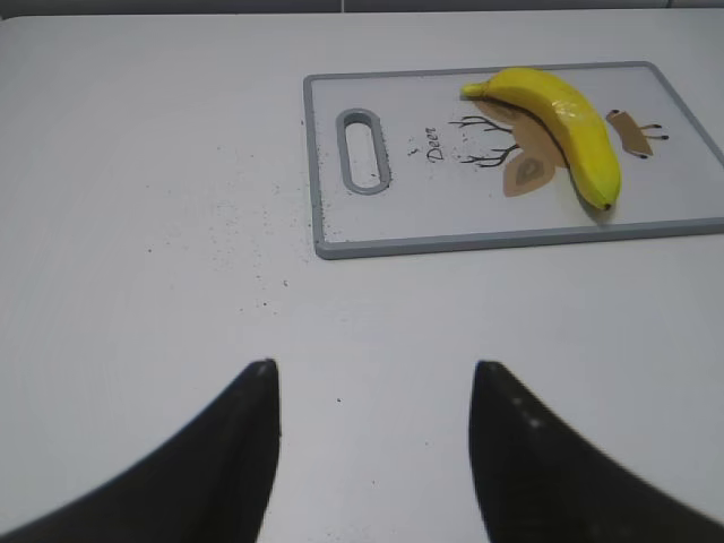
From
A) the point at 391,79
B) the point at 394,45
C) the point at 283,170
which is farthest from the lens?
the point at 394,45

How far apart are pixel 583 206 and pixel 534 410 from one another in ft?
1.248

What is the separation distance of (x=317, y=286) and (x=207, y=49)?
33.6 centimetres

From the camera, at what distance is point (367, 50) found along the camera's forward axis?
1.931 ft

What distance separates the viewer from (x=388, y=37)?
603 mm

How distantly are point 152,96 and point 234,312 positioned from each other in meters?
0.274

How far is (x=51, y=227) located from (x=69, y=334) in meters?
0.106

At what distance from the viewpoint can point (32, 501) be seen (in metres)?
0.314

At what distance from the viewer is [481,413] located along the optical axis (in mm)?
110

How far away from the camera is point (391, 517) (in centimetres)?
30.6

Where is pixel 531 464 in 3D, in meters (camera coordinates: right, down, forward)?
(0.025, 0.031, 0.084)

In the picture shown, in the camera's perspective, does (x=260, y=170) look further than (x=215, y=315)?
Yes

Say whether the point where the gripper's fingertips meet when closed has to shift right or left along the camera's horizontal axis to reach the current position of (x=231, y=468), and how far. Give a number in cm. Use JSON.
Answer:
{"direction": "left", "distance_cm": 2.2}

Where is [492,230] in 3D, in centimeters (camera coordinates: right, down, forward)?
(9.9, -2.0, 42.8)

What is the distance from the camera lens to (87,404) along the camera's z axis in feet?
1.147

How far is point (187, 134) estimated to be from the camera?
0.509 m

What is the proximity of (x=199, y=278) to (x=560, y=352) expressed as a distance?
25.8cm

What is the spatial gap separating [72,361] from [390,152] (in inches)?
11.54

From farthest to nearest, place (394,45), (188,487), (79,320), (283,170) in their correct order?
1. (394,45)
2. (283,170)
3. (79,320)
4. (188,487)

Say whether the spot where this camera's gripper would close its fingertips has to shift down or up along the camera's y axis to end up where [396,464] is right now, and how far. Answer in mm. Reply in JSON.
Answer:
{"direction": "down", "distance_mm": 89}

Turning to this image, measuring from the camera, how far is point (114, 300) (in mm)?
397

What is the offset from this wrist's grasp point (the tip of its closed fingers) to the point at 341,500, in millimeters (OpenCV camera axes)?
(-15, 104, 192)

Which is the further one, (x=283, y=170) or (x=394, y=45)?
(x=394, y=45)

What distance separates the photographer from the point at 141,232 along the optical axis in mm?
437

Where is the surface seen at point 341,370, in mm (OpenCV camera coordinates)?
(-16, 75, 362)

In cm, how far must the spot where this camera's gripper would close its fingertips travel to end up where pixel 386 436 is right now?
22.7

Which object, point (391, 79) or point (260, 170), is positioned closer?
point (260, 170)
